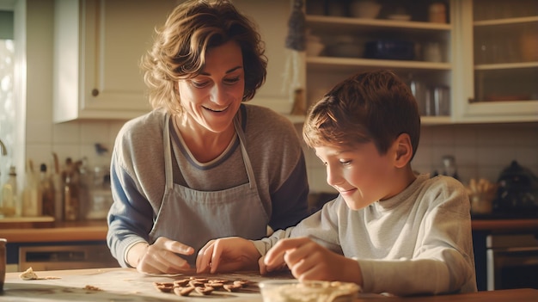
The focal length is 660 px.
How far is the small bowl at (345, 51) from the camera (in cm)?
355.7
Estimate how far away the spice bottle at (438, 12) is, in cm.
368.2
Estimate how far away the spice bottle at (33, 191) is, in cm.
317.2
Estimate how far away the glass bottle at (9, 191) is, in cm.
318.6
